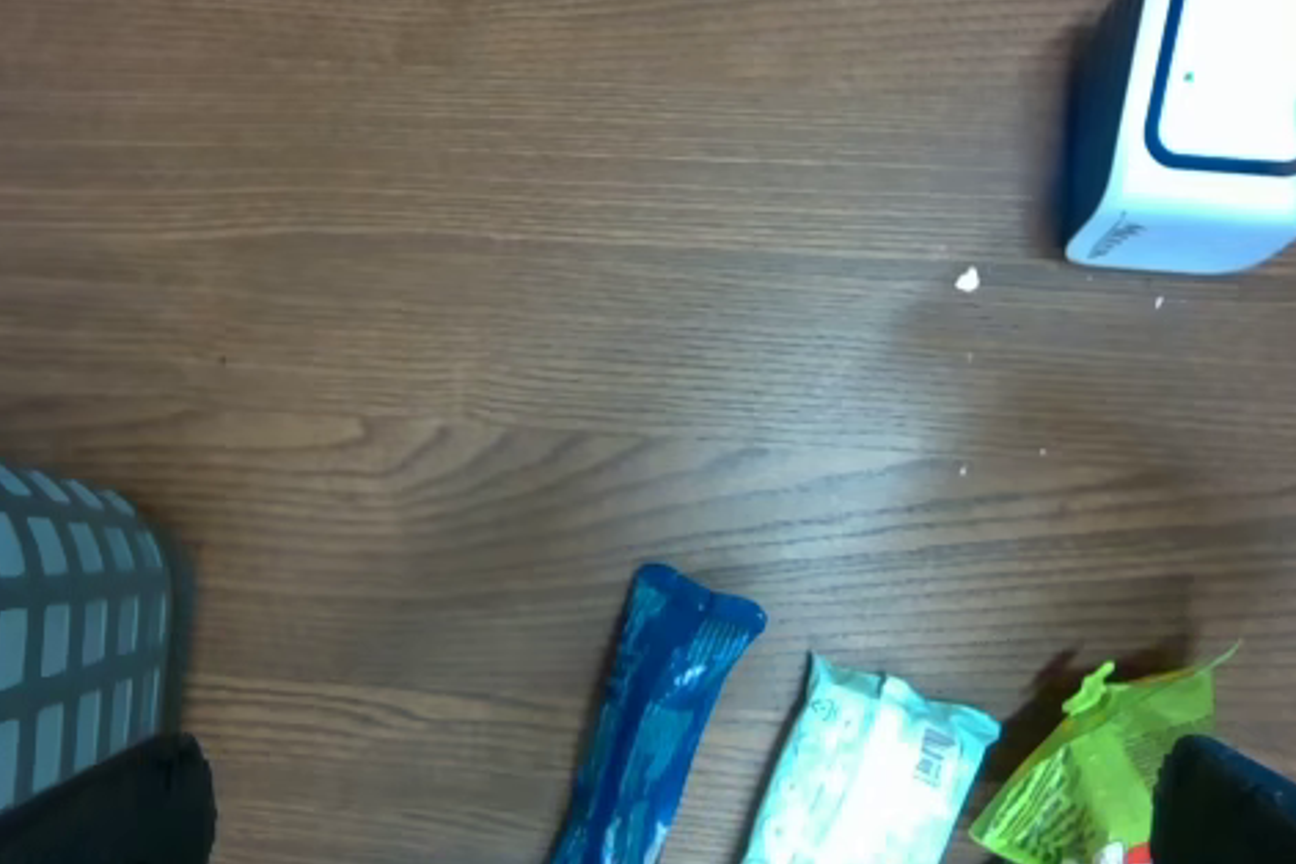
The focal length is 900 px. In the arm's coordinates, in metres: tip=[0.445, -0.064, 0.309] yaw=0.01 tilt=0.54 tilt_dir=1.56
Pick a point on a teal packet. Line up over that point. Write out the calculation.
Teal packet: pixel (881, 755)
Spot straight below the gripper: (657, 607)
Error right in the picture: about 0.093 m
Error up in the picture: about -0.060 m
Picture right, in the arm's axes = (cos(yaw), sin(yaw)) = (cos(0.01), sin(0.01)) = (1.000, 0.010)
Picture up, in the arm's axes = (-sin(yaw), cos(yaw)) = (-0.010, 1.000)
Move = error right * picture right + error up * picture up = 0.093 * (1.000, 0.010) + (-0.060) * (-0.010, 1.000) = (0.094, -0.059) m
Goal = tip + move = (0.445, -0.064) + (0.094, -0.059) = (0.539, -0.123) m
Length of the move = sqrt(0.094^2 + (-0.059)^2) = 0.111 m
Lined up already (within 0.02 m)? 0.111 >= 0.02, so no
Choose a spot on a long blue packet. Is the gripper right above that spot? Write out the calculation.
Long blue packet: pixel (694, 628)
Spot straight below the gripper: (657, 607)
Error right in the picture: about 0.015 m
Error up in the picture: about -0.008 m
Picture right, in the arm's axes = (cos(yaw), sin(yaw)) = (cos(0.01), sin(0.01)) = (1.000, 0.010)
Picture up, in the arm's axes = (-sin(yaw), cos(yaw)) = (-0.010, 1.000)
Move = error right * picture right + error up * picture up = 0.015 * (1.000, 0.010) + (-0.008) * (-0.010, 1.000) = (0.015, -0.008) m
Goal = tip + move = (0.445, -0.064) + (0.015, -0.008) = (0.460, -0.072) m
Length of the move = sqrt(0.015^2 + (-0.008)^2) = 0.017 m
Lined up (within 0.02 m)? 0.017 < 0.02, so yes
